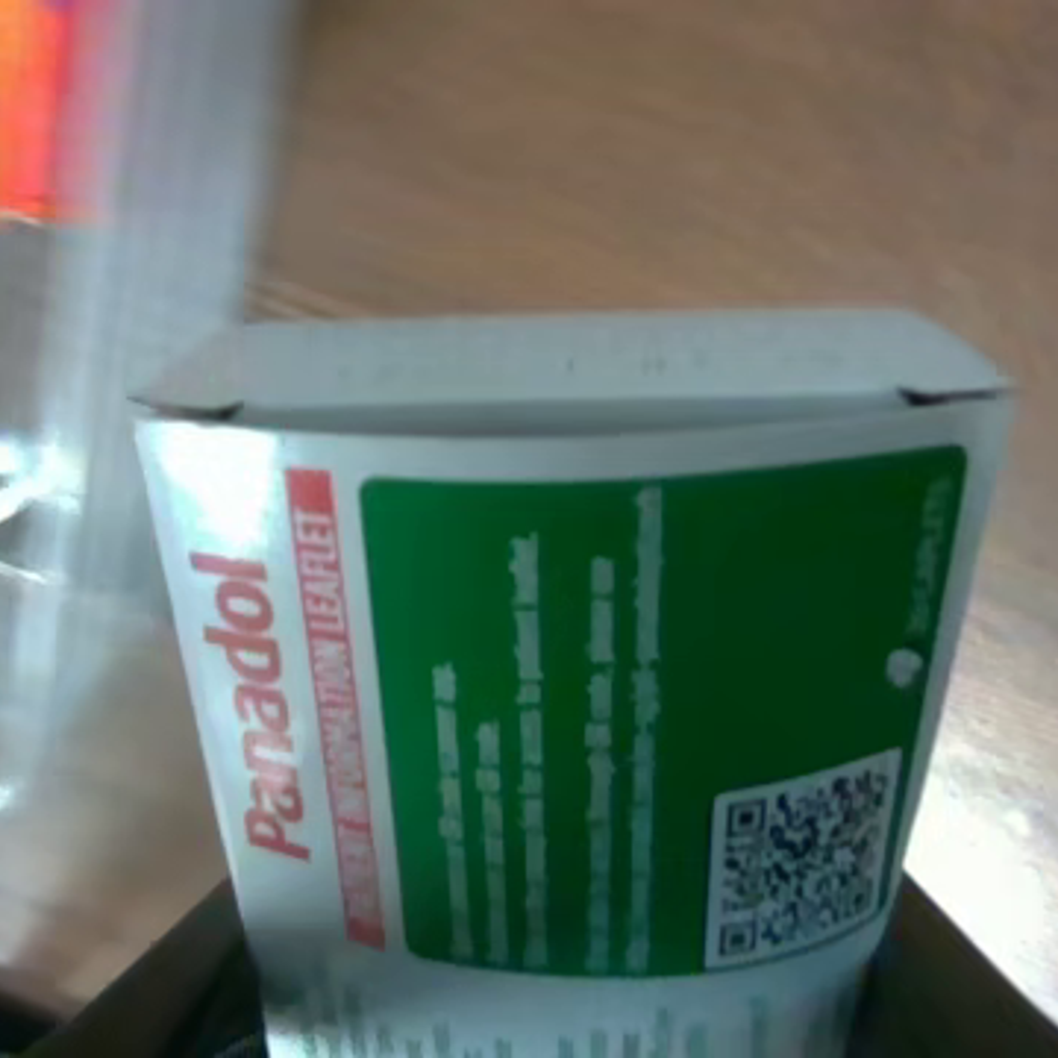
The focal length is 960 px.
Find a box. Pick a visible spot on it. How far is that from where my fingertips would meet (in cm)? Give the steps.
Where the fingertips would meet: pixel (515, 875), depth ≈ 9.5 cm
Box: pixel (568, 545), depth ≈ 5.5 cm
Ahead = object depth - fingertip depth = 5.5 - 9.5 = -4.0 cm
Right of the fingertips ≈ 0.3 cm
Down from the fingertips ≈ -3.4 cm
Straight-line distance = sqrt(ahead^2 + right^2 + down^2) = sqrt((-4.0)^2 + 0.3^2 + (-3.4)^2) = 5.3 cm
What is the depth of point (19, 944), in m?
0.420
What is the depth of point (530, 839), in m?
0.064
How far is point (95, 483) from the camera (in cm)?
33.8
